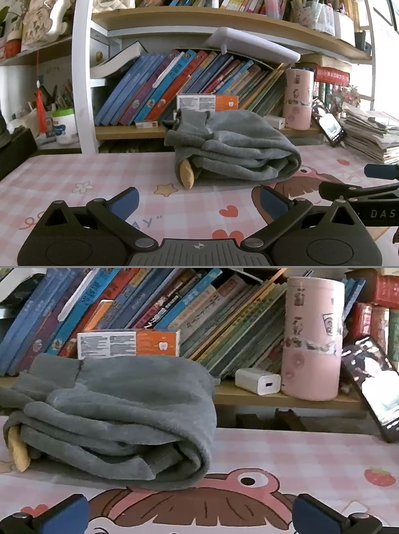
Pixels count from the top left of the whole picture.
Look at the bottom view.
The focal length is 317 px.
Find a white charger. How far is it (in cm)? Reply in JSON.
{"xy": [256, 381], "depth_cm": 40.9}
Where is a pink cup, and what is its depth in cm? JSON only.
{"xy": [312, 338], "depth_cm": 37.1}
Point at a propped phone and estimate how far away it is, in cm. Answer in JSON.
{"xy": [381, 390], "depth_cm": 38.9}
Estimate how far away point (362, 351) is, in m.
0.414
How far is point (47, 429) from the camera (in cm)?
25.9
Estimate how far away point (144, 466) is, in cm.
25.9
